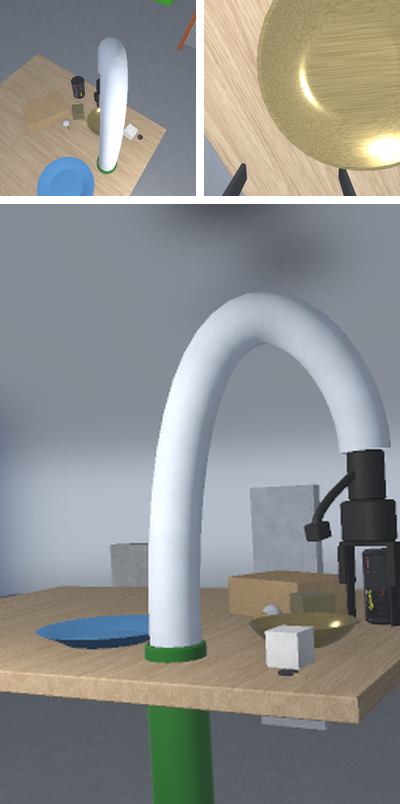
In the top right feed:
Of the two, the bowl at [355, 75] and pixel [268, 51], which is closest to the camera? Tell me briefly.
For the bowl at [355, 75] versus pixel [268, 51], closer to the camera is pixel [268, 51].
Distance of the bowl at [355, 75] relative to pixel [268, 51]? Tell me briefly.
The distance from pixel [268, 51] to the bowl at [355, 75] is 77 millimeters.
Range to pixel [309, 33]? Tell me briefly.
Pixel [309, 33] lies at roughly 139 millimeters from the camera.
Camera distance of pixel [212, 181]? Tell me briefly.
Looking through the camera, pixel [212, 181] is about 863 millimeters away.
need distance pixel [340, 52] to pixel [249, 2]
Tell me briefly.
Pixel [340, 52] and pixel [249, 2] are 88 millimeters apart.
